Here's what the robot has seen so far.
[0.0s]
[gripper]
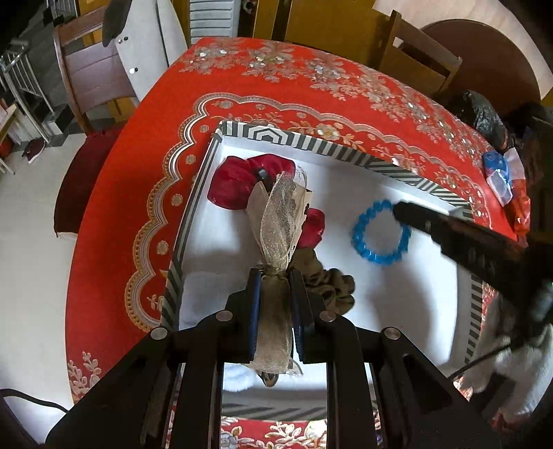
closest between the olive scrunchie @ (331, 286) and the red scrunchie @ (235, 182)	the olive scrunchie
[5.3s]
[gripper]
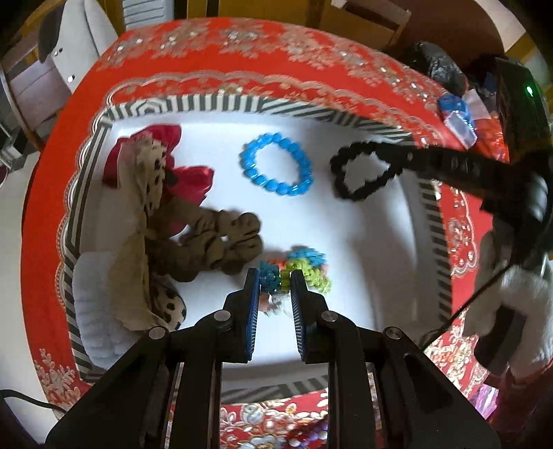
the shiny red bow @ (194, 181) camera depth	6 inches
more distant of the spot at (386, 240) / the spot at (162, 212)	the spot at (386, 240)
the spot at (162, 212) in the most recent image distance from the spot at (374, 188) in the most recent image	7 inches
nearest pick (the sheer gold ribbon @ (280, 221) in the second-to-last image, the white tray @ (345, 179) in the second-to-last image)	the sheer gold ribbon
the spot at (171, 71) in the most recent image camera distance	8 inches
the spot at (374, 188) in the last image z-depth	7 inches
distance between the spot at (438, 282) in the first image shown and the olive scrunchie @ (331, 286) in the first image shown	6 inches
